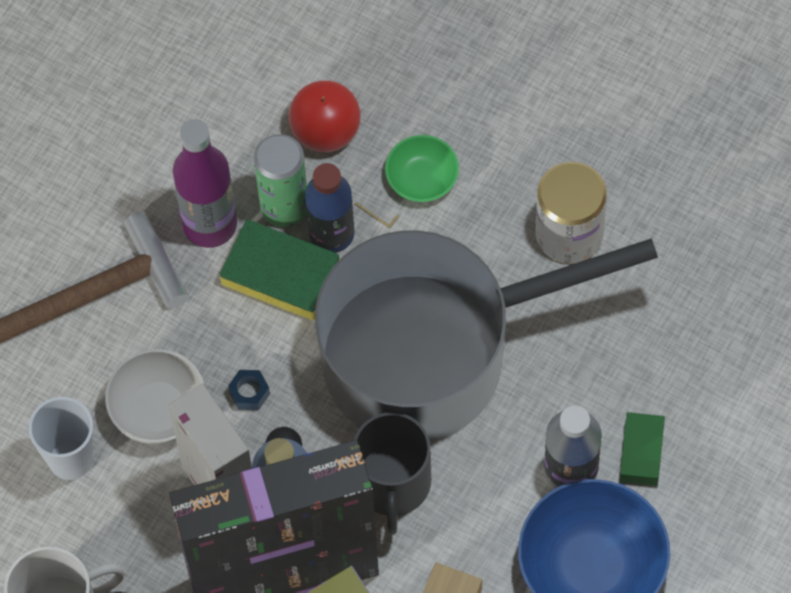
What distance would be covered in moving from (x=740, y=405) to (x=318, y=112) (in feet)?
1.82

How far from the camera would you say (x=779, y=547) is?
12.001 ft

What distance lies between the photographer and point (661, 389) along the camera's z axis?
3729 mm

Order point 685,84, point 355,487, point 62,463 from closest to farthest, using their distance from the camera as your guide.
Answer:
point 355,487, point 62,463, point 685,84

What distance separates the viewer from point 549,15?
3905 mm

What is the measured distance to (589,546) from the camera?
12.002 ft

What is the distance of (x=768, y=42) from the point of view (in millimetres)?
3887

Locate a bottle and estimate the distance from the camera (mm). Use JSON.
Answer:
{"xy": [203, 188], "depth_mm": 3669}

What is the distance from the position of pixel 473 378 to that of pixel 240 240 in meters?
0.29

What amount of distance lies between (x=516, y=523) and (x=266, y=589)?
28.0cm

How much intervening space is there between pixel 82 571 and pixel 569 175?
665mm

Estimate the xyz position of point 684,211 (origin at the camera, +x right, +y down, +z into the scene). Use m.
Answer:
(0.315, -0.093, 3.809)

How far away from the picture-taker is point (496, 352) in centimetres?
362.6

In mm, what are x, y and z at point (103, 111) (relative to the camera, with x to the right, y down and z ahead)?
(-324, -205, 3870)

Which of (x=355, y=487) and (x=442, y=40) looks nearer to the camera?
(x=355, y=487)

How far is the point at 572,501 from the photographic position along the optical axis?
3.65 metres

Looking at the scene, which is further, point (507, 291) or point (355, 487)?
point (507, 291)

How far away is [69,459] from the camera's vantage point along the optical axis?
3.62 m
